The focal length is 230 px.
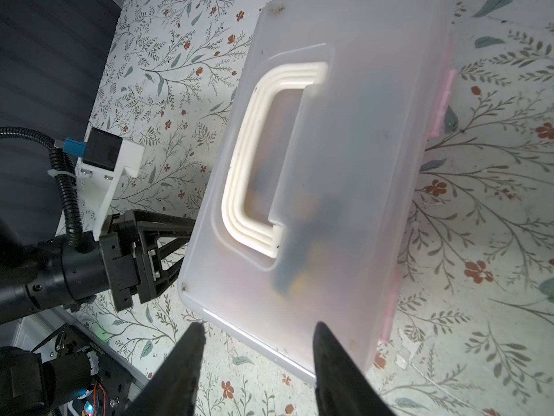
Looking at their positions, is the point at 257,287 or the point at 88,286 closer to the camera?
the point at 257,287

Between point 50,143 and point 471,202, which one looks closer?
point 50,143

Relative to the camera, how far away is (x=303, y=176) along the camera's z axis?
0.495 ft

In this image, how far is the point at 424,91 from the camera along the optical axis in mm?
136

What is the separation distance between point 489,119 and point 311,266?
22.7 cm

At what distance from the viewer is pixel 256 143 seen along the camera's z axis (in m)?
0.164

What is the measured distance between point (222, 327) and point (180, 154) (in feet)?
0.999

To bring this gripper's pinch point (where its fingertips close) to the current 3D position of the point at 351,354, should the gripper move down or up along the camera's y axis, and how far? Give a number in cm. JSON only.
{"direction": "down", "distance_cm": 2.6}

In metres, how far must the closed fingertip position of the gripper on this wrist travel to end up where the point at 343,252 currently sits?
0.069

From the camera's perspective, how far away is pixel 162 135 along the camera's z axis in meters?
0.411

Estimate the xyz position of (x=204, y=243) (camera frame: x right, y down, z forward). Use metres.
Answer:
(-0.058, 0.027, 0.182)

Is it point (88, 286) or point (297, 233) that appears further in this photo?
point (88, 286)

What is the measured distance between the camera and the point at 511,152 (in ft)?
0.736

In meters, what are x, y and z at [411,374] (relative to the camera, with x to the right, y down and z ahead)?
(0.120, 0.141, 0.224)

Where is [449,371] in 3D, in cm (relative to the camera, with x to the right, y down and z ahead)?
(14.6, 13.0, 21.6)

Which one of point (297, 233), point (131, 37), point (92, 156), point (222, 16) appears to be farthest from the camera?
point (131, 37)

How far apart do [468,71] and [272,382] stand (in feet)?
1.212

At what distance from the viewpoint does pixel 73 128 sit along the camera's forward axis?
1.764ft

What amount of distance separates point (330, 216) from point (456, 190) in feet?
0.538

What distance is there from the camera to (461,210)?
0.230 m

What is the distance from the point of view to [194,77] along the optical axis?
40.3 cm

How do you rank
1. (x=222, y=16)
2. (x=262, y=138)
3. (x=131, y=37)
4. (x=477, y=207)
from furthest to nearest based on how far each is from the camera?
(x=131, y=37)
(x=222, y=16)
(x=477, y=207)
(x=262, y=138)

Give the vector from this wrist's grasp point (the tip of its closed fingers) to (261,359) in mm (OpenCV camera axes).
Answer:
(-11, 118, 183)

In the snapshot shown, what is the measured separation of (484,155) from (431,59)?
144mm

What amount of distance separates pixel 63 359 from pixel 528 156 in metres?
0.627

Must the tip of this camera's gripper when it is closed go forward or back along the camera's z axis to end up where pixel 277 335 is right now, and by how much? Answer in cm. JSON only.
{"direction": "forward", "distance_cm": 5.3}

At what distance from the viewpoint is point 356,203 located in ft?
0.458
